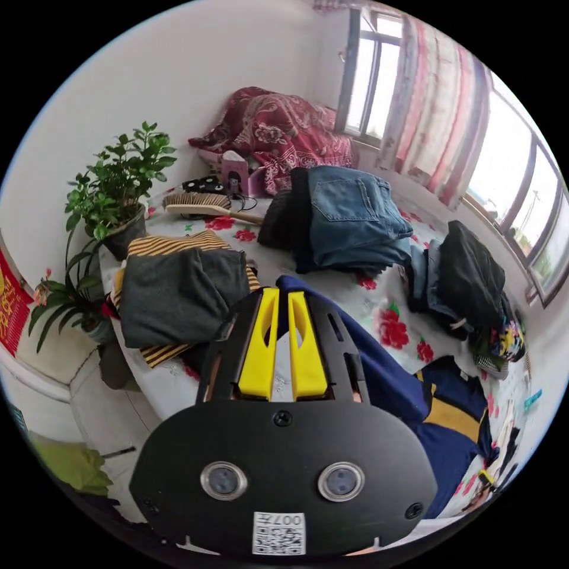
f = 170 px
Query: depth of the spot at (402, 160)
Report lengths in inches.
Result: The depth of the spot at (402, 160) is 41.6 in.
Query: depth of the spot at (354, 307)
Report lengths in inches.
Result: The depth of the spot at (354, 307) is 21.9 in.
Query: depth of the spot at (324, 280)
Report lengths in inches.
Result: The depth of the spot at (324, 280) is 24.2 in.
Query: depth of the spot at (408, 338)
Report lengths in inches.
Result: The depth of the spot at (408, 338) is 19.7 in.
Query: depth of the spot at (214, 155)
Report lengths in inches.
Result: The depth of the spot at (214, 155) is 32.3 in.
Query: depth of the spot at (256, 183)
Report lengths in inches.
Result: The depth of the spot at (256, 183) is 33.5 in.
